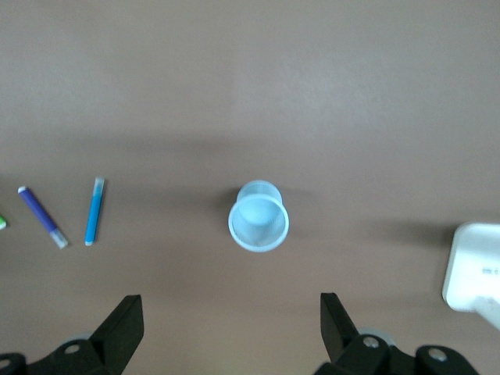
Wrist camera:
The blue cup seen at 258,217 lies ahead of the gripper tips, along the gripper axis, by 15 inches.
Relative to the end effector, the blue cup seen at 258,217 falls on the right.
